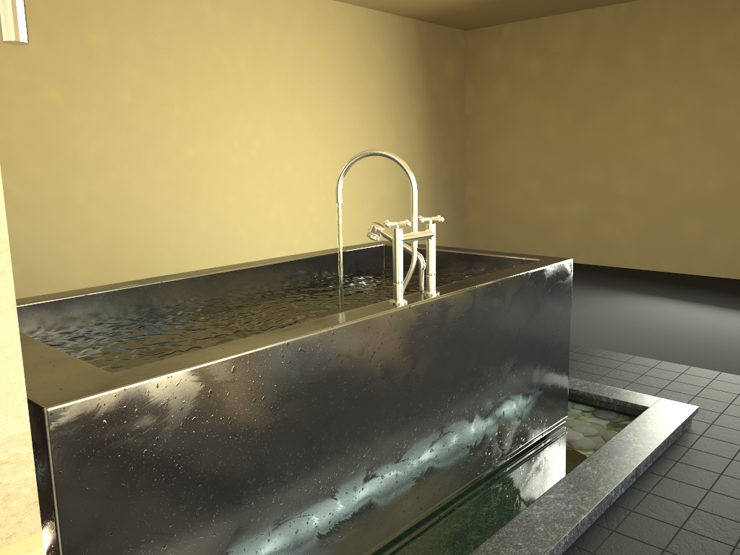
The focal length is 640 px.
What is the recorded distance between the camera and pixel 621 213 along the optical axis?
667 cm

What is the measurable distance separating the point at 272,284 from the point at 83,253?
2.40 m

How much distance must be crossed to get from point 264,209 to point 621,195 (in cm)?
368

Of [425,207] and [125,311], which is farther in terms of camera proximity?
[425,207]

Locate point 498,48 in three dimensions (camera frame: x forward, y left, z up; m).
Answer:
(7.36, -1.48, 2.52)

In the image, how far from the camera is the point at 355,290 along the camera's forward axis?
8.87ft

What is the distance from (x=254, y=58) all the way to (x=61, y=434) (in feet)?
15.6

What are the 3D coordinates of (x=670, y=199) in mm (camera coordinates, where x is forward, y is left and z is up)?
(6321, -2969, 670)

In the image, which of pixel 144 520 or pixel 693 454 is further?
pixel 693 454

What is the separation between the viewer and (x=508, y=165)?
7.48 metres

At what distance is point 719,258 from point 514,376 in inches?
182

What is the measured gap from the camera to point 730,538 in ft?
6.51

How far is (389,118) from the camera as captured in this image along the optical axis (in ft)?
22.3

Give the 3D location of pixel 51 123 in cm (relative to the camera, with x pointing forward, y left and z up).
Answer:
(430, 213, 97)

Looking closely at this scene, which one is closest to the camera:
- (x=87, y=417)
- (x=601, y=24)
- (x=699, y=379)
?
(x=87, y=417)

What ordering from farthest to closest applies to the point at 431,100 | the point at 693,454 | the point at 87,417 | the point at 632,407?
1. the point at 431,100
2. the point at 632,407
3. the point at 693,454
4. the point at 87,417

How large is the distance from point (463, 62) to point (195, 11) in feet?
12.0

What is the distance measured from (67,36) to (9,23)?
4293 mm

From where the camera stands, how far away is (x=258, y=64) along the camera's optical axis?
548cm

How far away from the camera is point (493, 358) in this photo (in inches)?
90.3

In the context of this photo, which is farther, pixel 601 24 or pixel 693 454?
pixel 601 24

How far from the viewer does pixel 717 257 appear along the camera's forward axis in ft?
20.0

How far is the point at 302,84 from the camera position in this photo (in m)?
5.86
